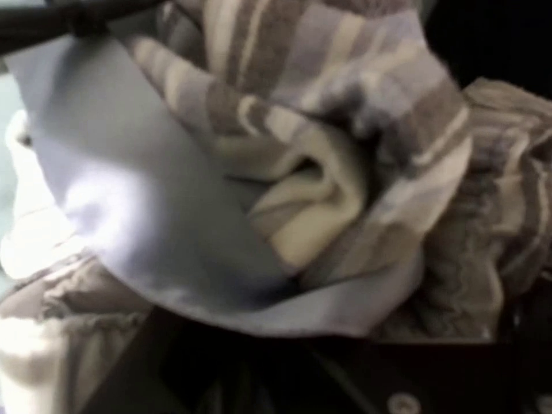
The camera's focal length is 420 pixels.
**Question:** camera to the spot at pixel column 263, row 217 distance pls
Give it in inches.
**Answer:** 3.6 inches

**Question:** Measure the spot at pixel column 386, row 390 to the spot at pixel column 7, row 229, straight line. Give it in inches.
**Answer:** 5.4 inches

**Question:** In this picture, how far from the camera is the spot at pixel column 265, row 241? Give it in inches.
**Answer:** 3.6 inches

